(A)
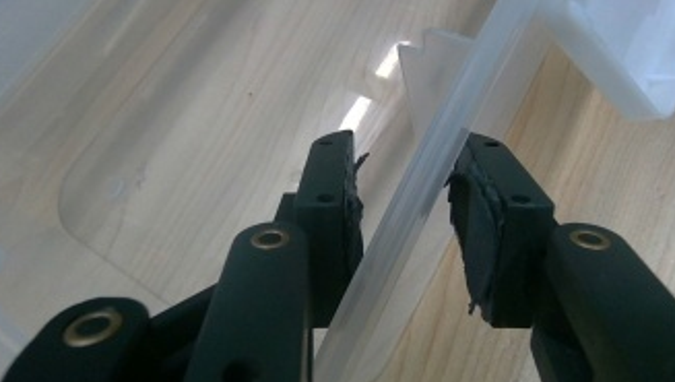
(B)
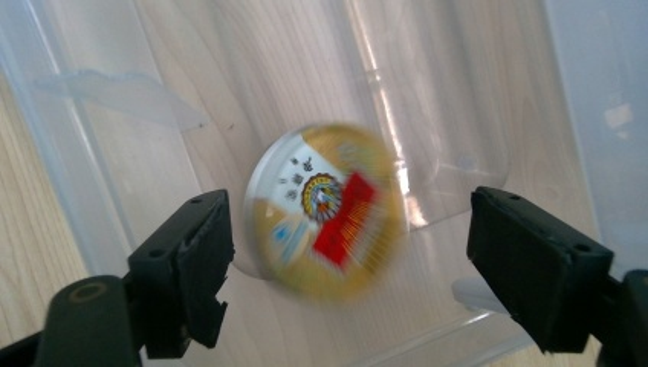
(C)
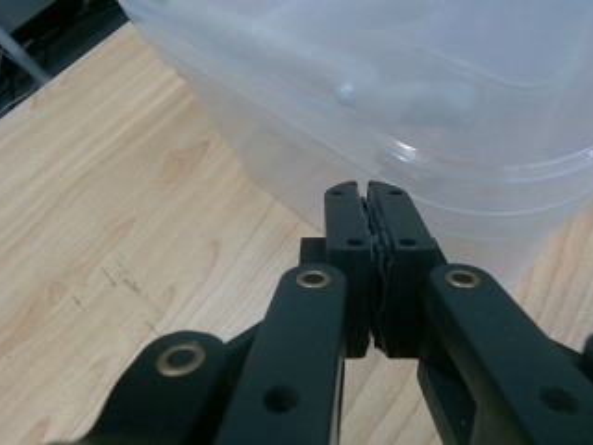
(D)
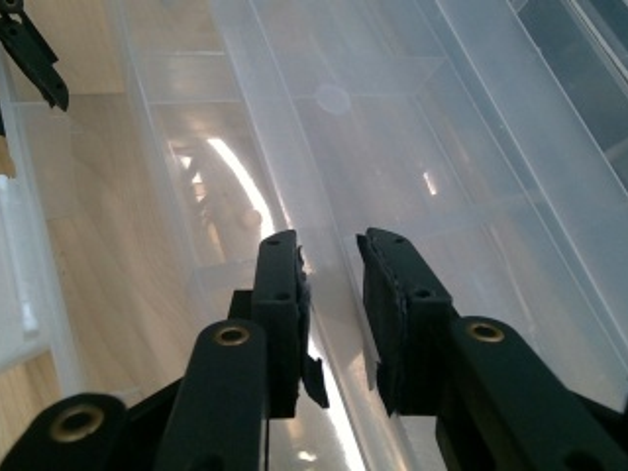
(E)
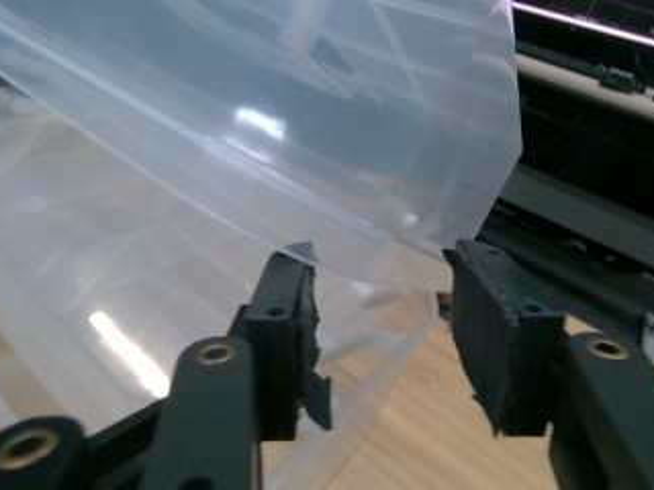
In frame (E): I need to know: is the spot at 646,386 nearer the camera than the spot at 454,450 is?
Yep
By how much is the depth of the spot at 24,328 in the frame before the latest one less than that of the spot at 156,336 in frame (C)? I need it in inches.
2.7 inches
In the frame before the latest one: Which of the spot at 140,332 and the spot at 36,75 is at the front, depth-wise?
The spot at 36,75
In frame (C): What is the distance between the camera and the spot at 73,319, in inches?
Approx. 8.9 inches
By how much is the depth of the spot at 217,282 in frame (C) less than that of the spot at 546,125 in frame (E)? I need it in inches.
56.2 inches
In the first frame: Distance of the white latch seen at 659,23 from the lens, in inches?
Approx. 4.5 inches
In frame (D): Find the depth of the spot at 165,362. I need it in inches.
Approx. 9.5 inches
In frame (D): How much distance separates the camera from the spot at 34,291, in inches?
Approx. 5.6 inches
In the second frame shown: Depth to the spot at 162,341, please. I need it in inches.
Approx. 2.7 inches
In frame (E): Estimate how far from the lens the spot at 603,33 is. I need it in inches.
Approx. 49.8 inches
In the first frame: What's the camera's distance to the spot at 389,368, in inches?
Approx. 6.3 inches
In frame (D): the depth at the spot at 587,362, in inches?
Approx. 9.2 inches
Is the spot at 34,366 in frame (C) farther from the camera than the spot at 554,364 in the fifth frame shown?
Yep
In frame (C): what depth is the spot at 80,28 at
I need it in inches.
Approx. 67.9 inches
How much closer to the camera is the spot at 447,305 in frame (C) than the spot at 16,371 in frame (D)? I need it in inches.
5.6 inches
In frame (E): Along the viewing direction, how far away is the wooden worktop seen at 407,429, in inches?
Approx. 11.3 inches
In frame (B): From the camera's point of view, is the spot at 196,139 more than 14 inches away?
Nope
